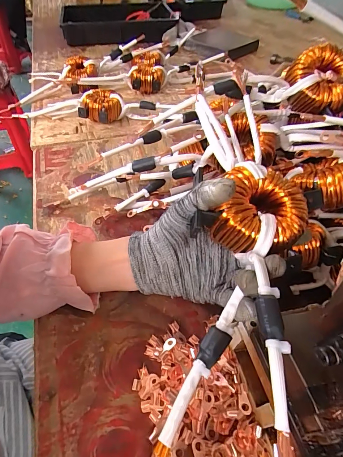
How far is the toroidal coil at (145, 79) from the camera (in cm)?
69.3
